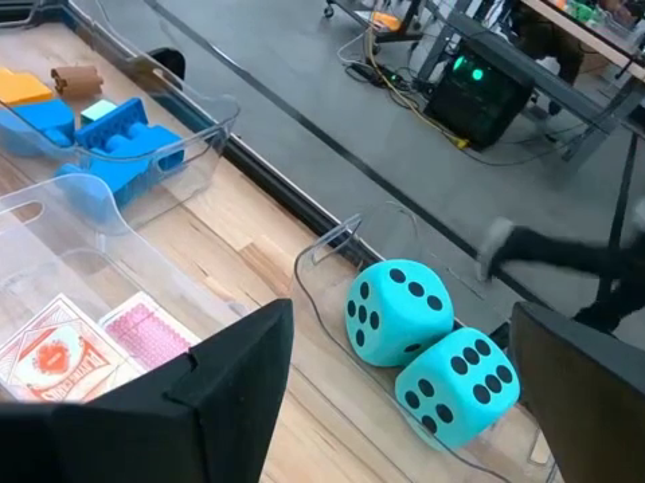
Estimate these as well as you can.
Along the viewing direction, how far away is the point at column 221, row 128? 0.469 m
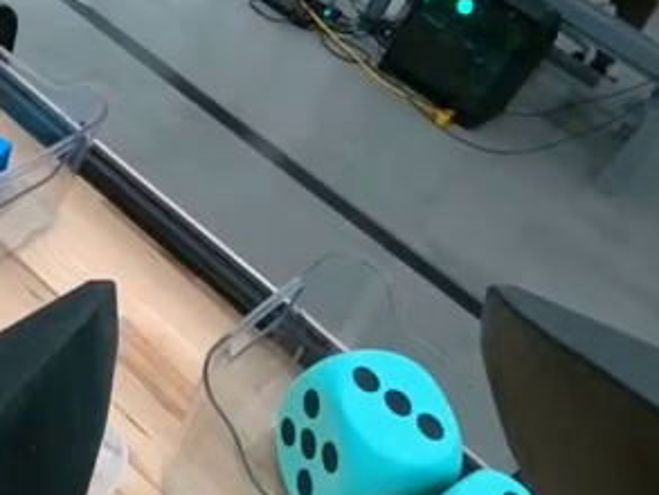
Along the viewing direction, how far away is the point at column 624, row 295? 2.573 m
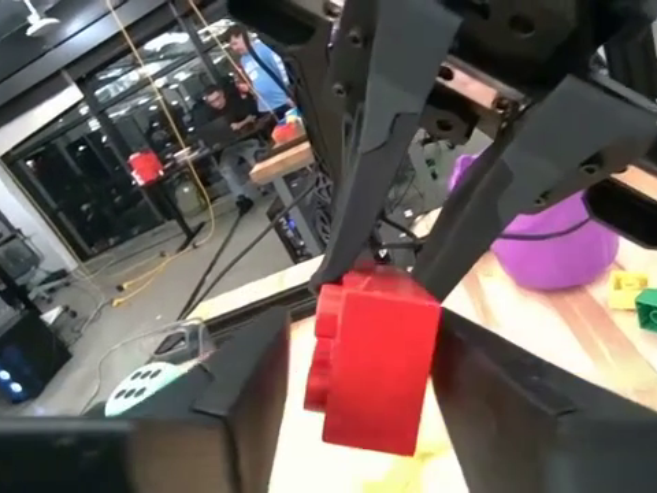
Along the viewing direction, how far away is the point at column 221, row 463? 0.055 m
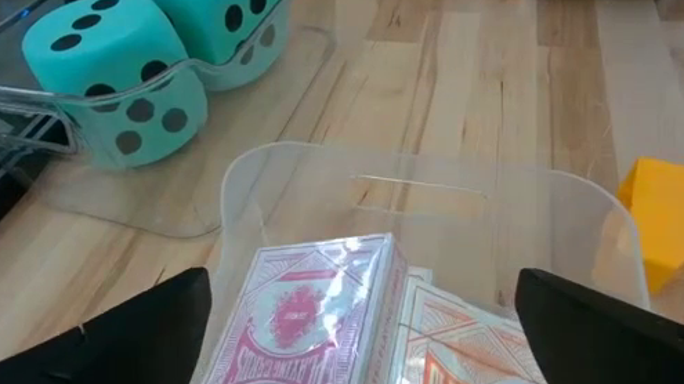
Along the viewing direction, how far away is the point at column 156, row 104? 0.269 m
